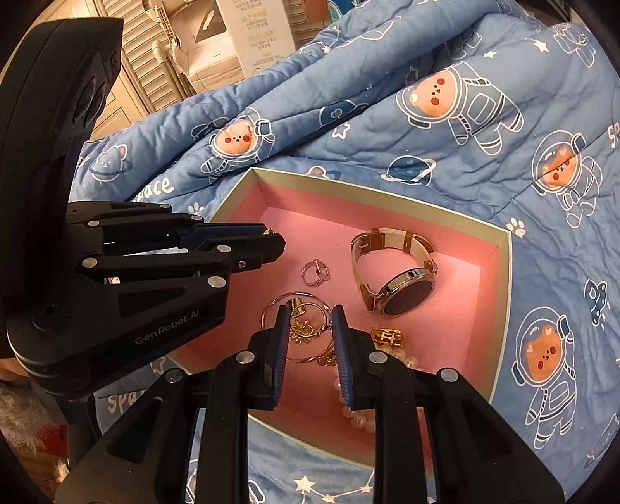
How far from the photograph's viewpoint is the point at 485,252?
137 mm

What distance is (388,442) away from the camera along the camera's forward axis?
0.043 m

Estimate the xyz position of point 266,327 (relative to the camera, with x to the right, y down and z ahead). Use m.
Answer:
(-0.031, 0.055, 0.161)

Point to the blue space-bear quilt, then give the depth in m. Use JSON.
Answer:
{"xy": [465, 116], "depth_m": 0.141}

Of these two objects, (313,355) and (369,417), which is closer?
(369,417)

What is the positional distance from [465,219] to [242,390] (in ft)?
0.485

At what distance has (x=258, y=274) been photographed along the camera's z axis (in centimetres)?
18.3

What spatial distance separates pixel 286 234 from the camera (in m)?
0.198

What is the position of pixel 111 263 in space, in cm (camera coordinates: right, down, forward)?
(-7.1, 0.5, 6.3)

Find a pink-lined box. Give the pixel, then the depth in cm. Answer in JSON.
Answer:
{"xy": [500, 248], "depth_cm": 12.1}

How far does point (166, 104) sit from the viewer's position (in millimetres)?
938

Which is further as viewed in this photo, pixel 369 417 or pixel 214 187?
pixel 214 187

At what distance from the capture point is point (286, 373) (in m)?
0.142

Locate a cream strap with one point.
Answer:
(358, 267)

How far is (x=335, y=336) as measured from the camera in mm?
102

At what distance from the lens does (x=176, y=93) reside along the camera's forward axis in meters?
0.831

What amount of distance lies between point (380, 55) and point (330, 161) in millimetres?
123

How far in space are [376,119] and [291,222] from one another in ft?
0.410

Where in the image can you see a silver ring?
(315,272)

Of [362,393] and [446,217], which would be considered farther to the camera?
[446,217]

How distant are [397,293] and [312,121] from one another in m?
0.176

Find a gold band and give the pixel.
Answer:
(387,335)
